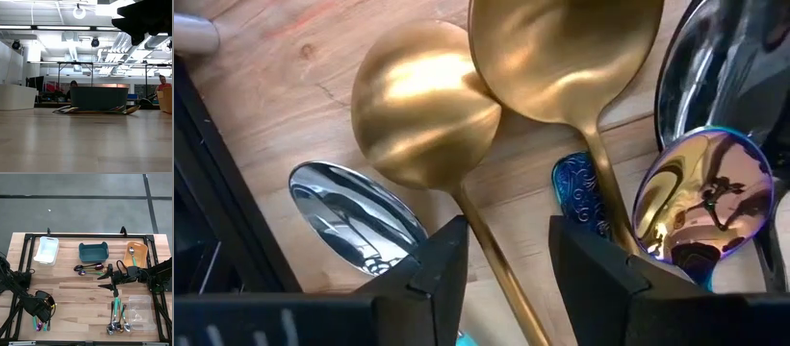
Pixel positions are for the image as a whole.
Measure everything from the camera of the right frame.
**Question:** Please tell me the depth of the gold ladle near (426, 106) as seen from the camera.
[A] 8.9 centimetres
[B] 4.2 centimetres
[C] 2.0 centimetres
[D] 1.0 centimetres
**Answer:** A

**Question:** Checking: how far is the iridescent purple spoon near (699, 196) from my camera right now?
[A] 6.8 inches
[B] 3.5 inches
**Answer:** B

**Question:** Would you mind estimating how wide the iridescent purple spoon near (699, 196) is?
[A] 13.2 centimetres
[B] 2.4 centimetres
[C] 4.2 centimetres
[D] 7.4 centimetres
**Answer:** C

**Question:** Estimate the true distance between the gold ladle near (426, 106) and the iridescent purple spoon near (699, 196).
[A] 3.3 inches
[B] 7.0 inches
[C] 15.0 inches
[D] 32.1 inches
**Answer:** A

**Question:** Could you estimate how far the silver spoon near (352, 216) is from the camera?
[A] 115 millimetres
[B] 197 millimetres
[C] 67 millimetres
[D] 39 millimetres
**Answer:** A

